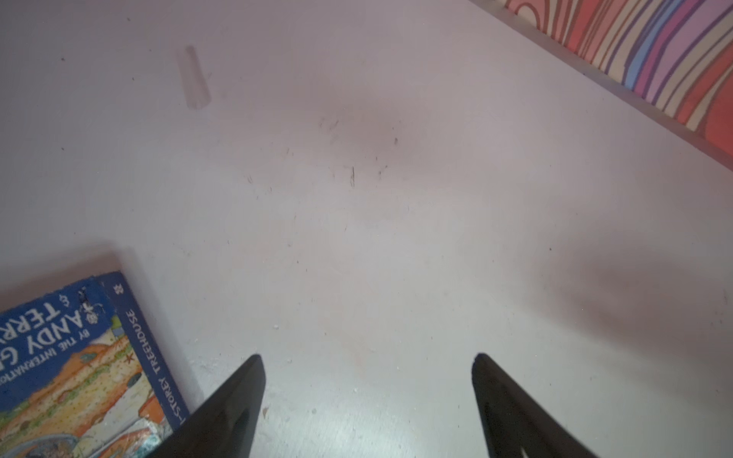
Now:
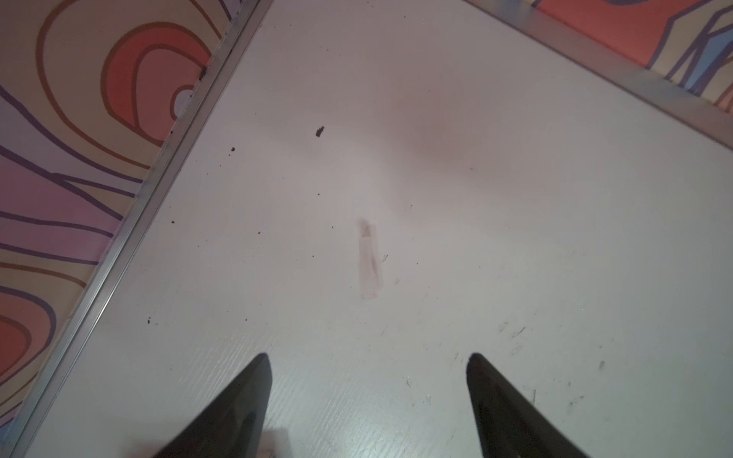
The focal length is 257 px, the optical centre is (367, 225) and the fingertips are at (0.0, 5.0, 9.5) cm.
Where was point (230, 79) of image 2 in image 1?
out of view
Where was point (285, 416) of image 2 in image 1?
[132, 241]
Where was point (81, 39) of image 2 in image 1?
out of view
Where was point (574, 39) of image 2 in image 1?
out of view
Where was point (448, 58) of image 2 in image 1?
out of view
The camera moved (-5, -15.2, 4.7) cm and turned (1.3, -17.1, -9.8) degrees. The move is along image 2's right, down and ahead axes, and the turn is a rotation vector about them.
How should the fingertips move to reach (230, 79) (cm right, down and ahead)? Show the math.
Match in image 1: out of view, so can't triangulate
Depth ~ 20.0 cm
Right of the camera ~ -10.7 cm
Down from the camera ~ -10.7 cm
Offset = (right, down, depth) - fingertips = (-10.7, -10.7, 20.0) - (0.0, 5.0, 9.5) = (-10.7, -15.7, 10.5) cm
Between the fingers? no
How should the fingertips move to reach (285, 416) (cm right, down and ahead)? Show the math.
Match in image 1: (132, 241)
Lens distortion: small
With the camera's turn undone = (132, 241) rotated by (-1.3, 17.1, 9.8) degrees = (245, 216)
Parallax in y = 216 - 416 = -200 px
Pixels from centre = 216 - 225 = -9 px
Depth = (focal length * move down - pixels from centre * move ahead) / parallax = (257 * (-15.2) - (-9) * 4.7) / (-200) = (-3906.4 - (-42.3)) / (-200) = -3864.1 / (-200) = 19.3 cm
Right of the camera ~ -6.2 cm
Down from the camera ~ 13.5 cm
Offset = (right, down, depth) - fingertips = (-6.2, 13.5, 19.3) - (0.0, 5.0, 9.5) = (-6.2, 8.5, 9.8) cm
Between the fingers? no
